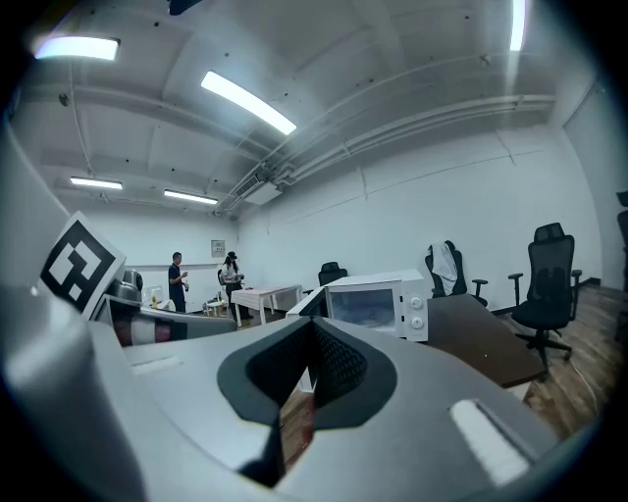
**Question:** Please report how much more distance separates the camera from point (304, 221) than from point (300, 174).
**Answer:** approx. 49 centimetres

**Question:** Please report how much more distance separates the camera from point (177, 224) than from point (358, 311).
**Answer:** approx. 260 centimetres

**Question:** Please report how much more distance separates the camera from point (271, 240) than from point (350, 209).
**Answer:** approx. 123 centimetres

